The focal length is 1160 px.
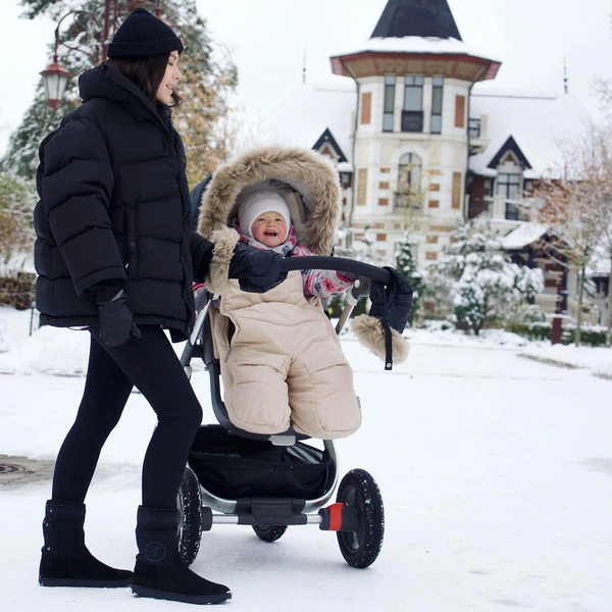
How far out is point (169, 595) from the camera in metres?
3.58

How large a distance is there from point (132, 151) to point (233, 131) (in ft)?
95.5

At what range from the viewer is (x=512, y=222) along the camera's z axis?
49.3 m

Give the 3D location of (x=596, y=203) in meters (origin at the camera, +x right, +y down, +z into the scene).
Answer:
(7.16, -2.53, 28.58)

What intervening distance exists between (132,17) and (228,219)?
44.7 inches

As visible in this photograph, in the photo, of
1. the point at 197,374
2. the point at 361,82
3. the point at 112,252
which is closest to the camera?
the point at 112,252

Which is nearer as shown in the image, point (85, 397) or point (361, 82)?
point (85, 397)

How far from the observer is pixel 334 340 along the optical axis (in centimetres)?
444

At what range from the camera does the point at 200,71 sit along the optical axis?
2944 centimetres

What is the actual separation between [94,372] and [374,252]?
37.0m

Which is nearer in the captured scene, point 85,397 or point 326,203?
point 85,397

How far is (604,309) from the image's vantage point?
165 ft

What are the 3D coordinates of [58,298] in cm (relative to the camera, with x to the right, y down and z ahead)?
(-76, -2, 357)

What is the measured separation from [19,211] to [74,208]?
107 feet

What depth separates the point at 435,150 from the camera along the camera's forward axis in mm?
48969

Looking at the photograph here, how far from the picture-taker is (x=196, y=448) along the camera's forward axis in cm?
461

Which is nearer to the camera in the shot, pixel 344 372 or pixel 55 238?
pixel 55 238

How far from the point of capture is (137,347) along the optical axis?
3.60 metres

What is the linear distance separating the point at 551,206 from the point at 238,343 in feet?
112

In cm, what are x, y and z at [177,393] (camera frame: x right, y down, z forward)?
(-40, 28, 366)

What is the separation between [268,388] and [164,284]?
0.72 m

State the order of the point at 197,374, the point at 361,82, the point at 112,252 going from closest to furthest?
1. the point at 112,252
2. the point at 197,374
3. the point at 361,82

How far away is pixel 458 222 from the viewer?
40.0 m
